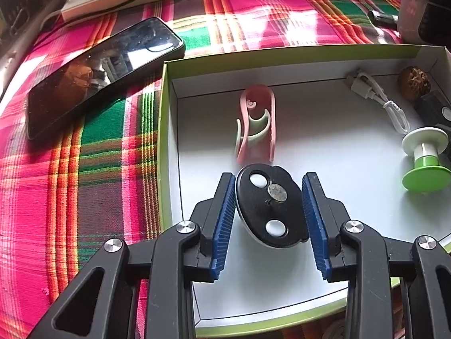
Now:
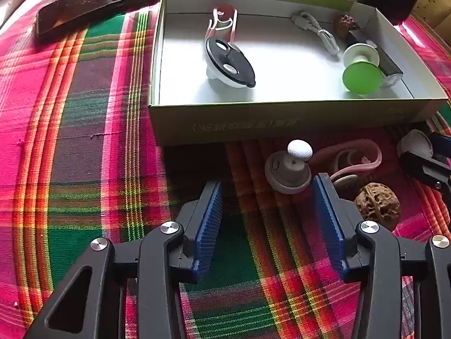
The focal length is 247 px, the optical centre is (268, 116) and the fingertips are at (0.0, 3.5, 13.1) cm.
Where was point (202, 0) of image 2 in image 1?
[223, 77]
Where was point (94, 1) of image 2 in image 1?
[85, 82]
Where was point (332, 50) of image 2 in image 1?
[401, 129]
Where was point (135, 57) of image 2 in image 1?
[145, 183]
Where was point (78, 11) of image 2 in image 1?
[68, 103]
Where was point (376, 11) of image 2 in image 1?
[445, 51]
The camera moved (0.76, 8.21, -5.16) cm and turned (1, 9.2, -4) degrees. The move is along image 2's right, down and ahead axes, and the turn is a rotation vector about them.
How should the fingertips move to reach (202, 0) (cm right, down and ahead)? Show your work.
Match in image 1: (223, 77)
Lens distortion: too large to triangulate
Estimated depth ≈ 20.6 cm
Right of the camera ≈ -6.1 cm
Down from the camera ≈ -10.8 cm
Offset = (right, down, depth) - fingertips = (-6.1, -10.8, 20.6) - (0.0, 3.5, 13.1) = (-6.1, -14.3, 7.5) cm
Would the fingertips close on that exact spot? no
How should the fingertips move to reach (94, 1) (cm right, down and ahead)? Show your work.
Match in image 1: (85, 82)
Lens distortion: too large to triangulate
Estimated depth ≈ 18.8 cm
Right of the camera ≈ -18.0 cm
Down from the camera ≈ -12.0 cm
Offset = (right, down, depth) - fingertips = (-18.0, -12.0, 18.8) - (0.0, 3.5, 13.1) = (-18.0, -15.5, 5.7) cm
Would the fingertips close on that exact spot? no
